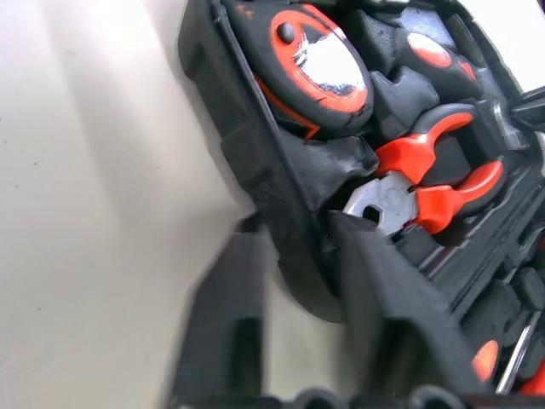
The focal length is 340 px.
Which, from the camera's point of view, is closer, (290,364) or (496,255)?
(290,364)

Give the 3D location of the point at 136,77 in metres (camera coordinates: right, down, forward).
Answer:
(-0.047, -0.044, 0.116)

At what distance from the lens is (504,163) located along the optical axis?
0.530 feet

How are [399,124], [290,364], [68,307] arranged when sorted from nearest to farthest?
[68,307], [290,364], [399,124]

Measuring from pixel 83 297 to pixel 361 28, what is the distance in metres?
0.146

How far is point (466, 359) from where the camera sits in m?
0.058

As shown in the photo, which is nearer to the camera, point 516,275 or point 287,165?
point 287,165

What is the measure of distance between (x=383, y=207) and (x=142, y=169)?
8.0cm

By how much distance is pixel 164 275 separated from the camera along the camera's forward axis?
10.0 centimetres

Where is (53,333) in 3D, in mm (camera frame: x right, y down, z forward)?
(-55, 33, 84)

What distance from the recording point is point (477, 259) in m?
0.128

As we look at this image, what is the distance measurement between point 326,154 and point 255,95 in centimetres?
3.1

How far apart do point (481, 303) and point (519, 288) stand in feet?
0.122

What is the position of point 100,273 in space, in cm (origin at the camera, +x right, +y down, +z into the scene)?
(-4.8, 1.9, 9.3)

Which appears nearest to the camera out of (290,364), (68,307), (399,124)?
(68,307)

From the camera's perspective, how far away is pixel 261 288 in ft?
0.220

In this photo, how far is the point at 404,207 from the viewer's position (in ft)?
0.394

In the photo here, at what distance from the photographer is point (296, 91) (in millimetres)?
104

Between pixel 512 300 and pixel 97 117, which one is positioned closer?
pixel 97 117

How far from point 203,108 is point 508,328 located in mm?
149

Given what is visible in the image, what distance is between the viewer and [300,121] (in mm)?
107

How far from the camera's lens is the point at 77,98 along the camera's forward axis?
0.341ft

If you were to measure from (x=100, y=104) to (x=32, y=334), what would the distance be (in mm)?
69
